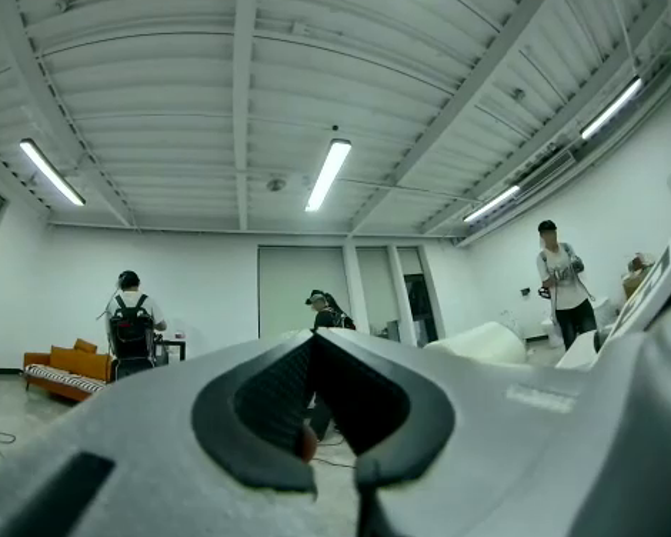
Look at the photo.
**Question:** In this picture, how far from the camera is the surface at x=216, y=147?
**Answer:** ~6.0 ft.

**Question:** Need the farther of the surface at x=261, y=132 and the surface at x=264, y=103 from the camera.
**Answer:** The surface at x=261, y=132.

**Question:** Which sits closer to the camera, the surface at x=450, y=46 or the surface at x=486, y=117, in this frame?
**Answer:** The surface at x=450, y=46.

